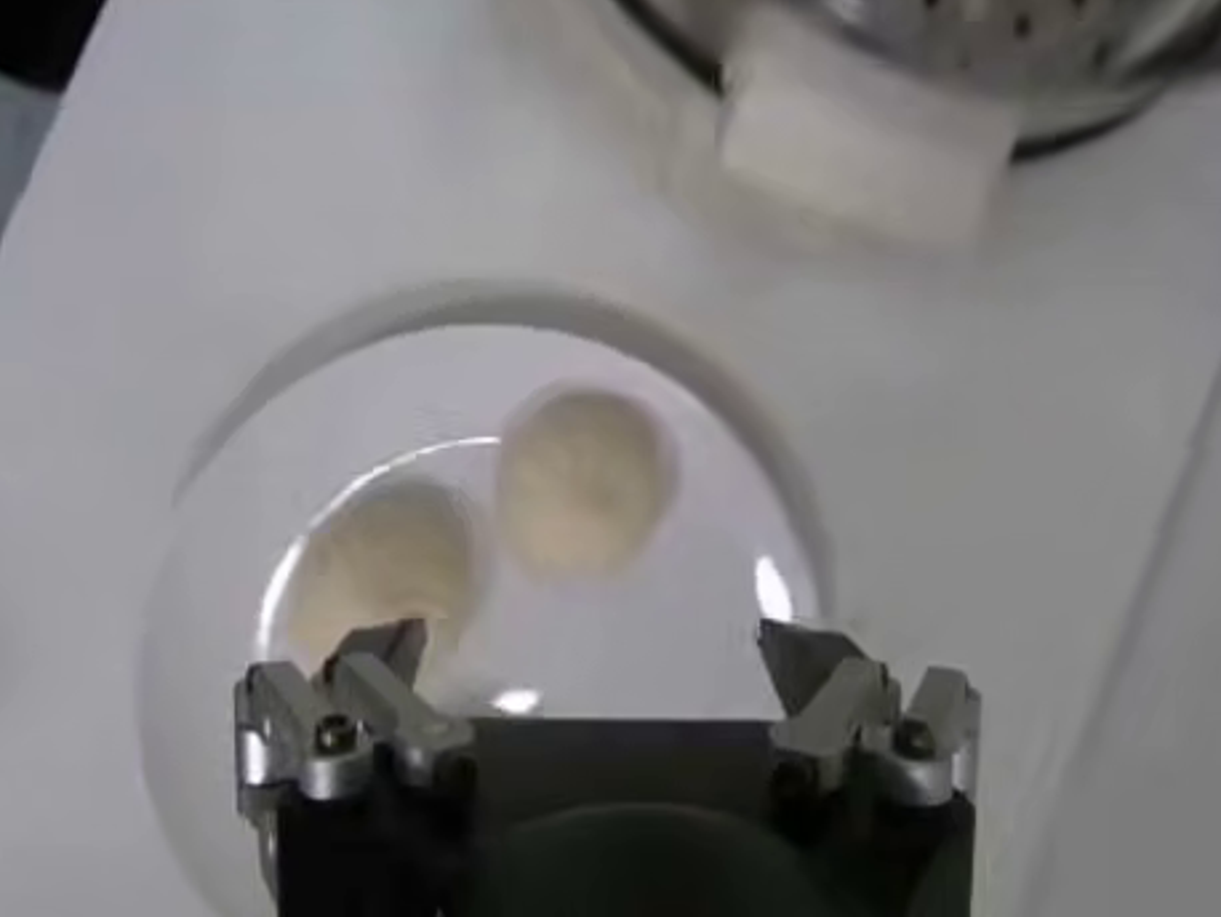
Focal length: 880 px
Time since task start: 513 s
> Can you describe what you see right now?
My open gripper is over a plate holding two round, pale bun-like items on a white surface, with part of a perforated metal container nearby.
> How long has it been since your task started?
513 seconds
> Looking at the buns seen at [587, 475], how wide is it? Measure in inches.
3.1 inches.
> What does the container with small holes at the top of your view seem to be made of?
Shiny metal, probably steel
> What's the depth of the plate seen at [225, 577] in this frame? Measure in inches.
14.6 inches.
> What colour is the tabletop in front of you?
White
